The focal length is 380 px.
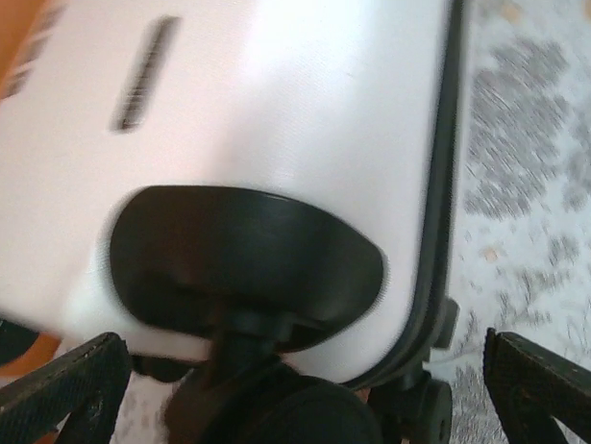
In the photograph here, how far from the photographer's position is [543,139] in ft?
0.889

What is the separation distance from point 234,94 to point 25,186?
0.384ft

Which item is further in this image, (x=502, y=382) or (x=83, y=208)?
(x=83, y=208)

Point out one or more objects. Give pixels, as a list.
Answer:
- wheel [271,407]

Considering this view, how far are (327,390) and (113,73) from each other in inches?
5.99

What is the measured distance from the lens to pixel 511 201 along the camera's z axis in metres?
0.270

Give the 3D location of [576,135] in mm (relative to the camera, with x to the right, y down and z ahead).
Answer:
(199, -61, 261)

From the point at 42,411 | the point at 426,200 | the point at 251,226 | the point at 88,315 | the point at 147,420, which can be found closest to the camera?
the point at 42,411

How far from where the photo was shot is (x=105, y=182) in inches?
5.36

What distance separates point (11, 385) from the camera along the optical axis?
0.067 m

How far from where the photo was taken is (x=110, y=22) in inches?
7.12

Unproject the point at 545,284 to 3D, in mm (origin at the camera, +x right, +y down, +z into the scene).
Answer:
(165, 42, 243)

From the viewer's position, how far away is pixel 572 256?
0.240 meters

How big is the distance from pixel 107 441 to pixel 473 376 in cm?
23.6

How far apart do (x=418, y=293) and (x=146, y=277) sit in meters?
0.104

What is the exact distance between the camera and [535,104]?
0.923 ft

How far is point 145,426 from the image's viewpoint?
0.387 meters
